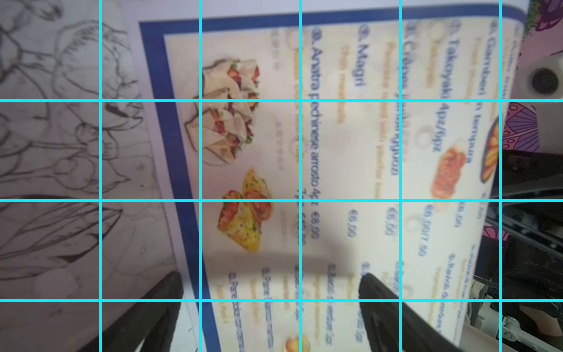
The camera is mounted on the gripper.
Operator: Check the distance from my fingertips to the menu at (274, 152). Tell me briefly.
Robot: About 6.0 centimeters from the menu at (274, 152).
